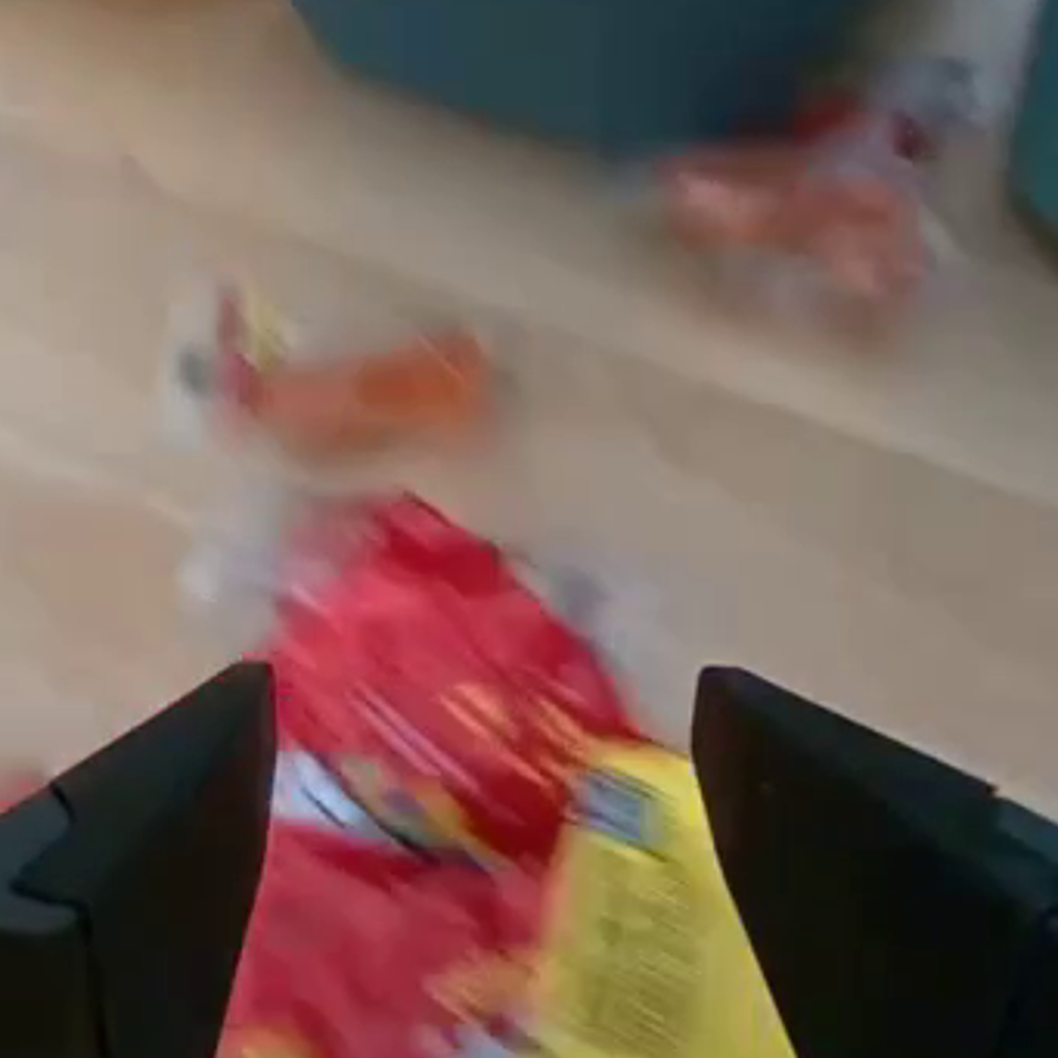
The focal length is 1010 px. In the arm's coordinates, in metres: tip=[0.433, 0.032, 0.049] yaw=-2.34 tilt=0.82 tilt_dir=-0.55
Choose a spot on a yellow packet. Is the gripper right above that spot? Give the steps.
Yellow packet: pixel (637, 935)
Going straight down, the gripper lands at: (527, 762)
Offset right in the picture ≈ 0.013 m
Offset up in the picture ≈ -0.022 m
Picture right, in the arm's axes = (cos(yaw), sin(yaw)) = (cos(-2.34), sin(-2.34)) = (-0.696, -0.718)
Picture up, in the arm's axes = (-sin(yaw), cos(yaw)) = (0.718, -0.696)
Move = offset right × picture right + offset up × picture up = 0.013 × (-0.696, -0.718) + (-0.022) × (0.718, -0.696) = (-0.025, 0.006) m
Target = tip + move = (0.433, 0.032) + (-0.025, 0.006) = (0.408, 0.038) m
Length of the move = √((-0.025)² + 0.006²) = 0.026 m
Lined up (within 0.02 m)? 0.026 ≥ 0.02, so no
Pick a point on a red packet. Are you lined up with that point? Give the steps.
Red packet: pixel (423, 730)
Going straight down, the gripper lands at: (527, 762)
Offset right in the picture ≈ -0.015 m
Offset up in the picture ≈ 0.006 m
Picture right, in the arm's axes = (cos(yaw), sin(yaw)) = (cos(-2.34), sin(-2.34)) = (-0.696, -0.718)
Picture up, in the arm's axes = (-sin(yaw), cos(yaw)) = (0.718, -0.696)
Move = offset right × picture right + offset up × picture up = -0.015 × (-0.696, -0.718) + 0.006 × (0.718, -0.696) = (0.015, 0.007) m
Target = tip + move = (0.433, 0.032) + (0.015, 0.007) = (0.448, 0.039) m
Length of the move = √(0.015² + 0.007²) = 0.017 m
Lined up (within 0.02 m)? 0.017 < 0.02, so yes
